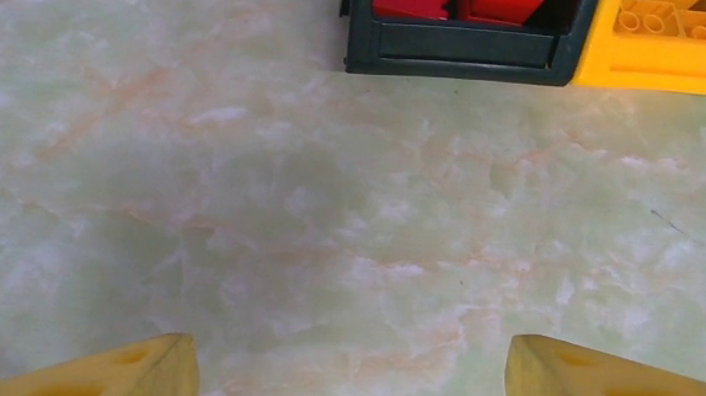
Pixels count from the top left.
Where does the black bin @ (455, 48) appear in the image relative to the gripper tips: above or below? above
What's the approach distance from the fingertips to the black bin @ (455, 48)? 17.5 centimeters
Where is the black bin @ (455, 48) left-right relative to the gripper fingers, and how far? 5.1 centimeters to the right
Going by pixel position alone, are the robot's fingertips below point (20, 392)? no
